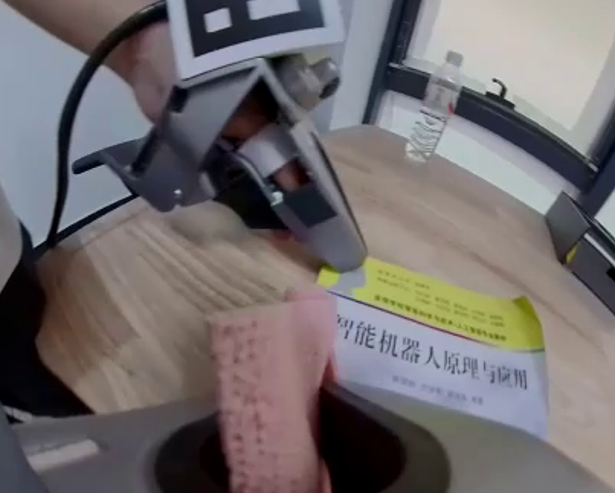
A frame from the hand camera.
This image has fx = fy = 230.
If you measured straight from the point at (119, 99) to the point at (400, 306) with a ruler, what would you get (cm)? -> ~139.5 centimeters
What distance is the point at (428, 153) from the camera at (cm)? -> 44.2 centimeters or so.
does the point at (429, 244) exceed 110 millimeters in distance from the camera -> Yep
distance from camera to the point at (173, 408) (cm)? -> Close to 6.0 centimeters.
